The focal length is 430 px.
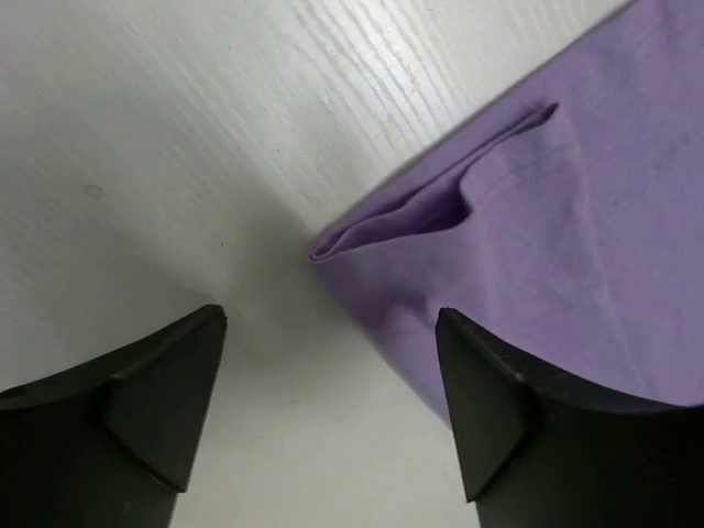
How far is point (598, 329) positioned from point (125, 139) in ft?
0.722

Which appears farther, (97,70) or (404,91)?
(404,91)

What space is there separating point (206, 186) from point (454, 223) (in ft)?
0.293

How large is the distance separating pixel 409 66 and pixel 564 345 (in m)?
0.153

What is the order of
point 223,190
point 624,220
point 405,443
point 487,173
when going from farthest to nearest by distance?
1. point 405,443
2. point 624,220
3. point 487,173
4. point 223,190

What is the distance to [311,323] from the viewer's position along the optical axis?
0.542ft

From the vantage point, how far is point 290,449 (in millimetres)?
191

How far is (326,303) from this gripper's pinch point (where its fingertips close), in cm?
1.4

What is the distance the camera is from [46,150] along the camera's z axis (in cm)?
11.9

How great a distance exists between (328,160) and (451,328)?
2.60 inches

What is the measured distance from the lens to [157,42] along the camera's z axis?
11.5cm

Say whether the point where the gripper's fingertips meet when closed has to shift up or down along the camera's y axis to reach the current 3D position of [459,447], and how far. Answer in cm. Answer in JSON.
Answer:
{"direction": "down", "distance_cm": 3.3}

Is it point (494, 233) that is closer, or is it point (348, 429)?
point (494, 233)

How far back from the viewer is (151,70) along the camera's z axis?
0.386 feet

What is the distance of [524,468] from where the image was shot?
7.6cm

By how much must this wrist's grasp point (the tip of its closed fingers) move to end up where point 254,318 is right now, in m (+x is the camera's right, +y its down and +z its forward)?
(-0.027, 0.002, 0.008)

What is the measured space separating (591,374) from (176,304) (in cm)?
20.7

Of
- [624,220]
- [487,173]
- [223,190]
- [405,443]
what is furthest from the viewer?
[405,443]

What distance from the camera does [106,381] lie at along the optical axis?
0.083 meters

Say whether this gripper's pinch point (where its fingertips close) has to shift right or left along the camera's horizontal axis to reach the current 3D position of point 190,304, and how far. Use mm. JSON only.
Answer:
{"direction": "left", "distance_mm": 48}

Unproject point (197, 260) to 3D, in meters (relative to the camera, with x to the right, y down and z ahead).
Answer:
(-0.049, -0.003, 0.143)

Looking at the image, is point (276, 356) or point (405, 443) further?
point (405, 443)

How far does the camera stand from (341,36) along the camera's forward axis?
12.7cm

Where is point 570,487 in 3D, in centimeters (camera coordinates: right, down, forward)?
(3.4, 3.3, 6.3)

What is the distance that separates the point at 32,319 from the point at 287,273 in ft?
0.274

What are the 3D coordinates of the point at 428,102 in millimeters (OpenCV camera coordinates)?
(28, -55, 142)

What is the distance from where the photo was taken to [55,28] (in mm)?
109
